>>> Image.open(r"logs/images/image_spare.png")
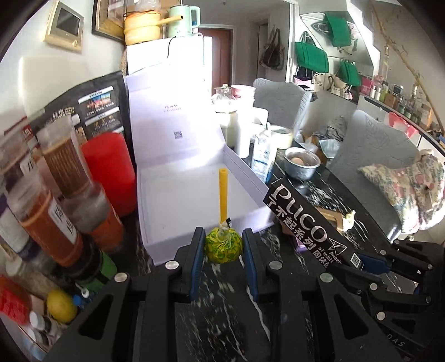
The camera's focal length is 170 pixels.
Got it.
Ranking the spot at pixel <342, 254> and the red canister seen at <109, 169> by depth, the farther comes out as the red canister seen at <109, 169>.
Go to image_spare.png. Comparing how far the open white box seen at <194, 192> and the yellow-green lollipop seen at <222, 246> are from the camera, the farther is the open white box.
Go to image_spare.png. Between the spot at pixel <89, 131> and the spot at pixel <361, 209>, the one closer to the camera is the spot at pixel <89, 131>.
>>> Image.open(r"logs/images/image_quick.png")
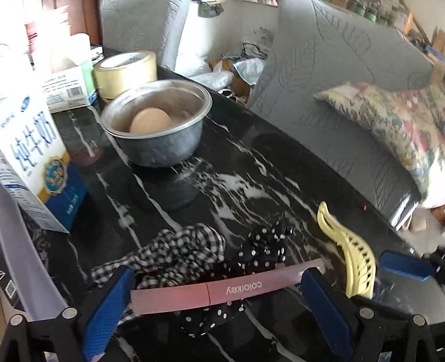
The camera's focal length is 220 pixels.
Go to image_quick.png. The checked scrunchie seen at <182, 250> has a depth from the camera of 12.3 centimeters.
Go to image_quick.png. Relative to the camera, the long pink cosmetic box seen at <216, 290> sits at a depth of 10.0 centimeters.
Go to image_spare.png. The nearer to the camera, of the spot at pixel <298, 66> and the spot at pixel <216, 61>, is the spot at pixel <298, 66>.
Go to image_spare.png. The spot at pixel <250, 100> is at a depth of 53.3 centimeters.
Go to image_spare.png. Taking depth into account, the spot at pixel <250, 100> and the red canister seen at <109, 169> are 49.3 centimeters apart.
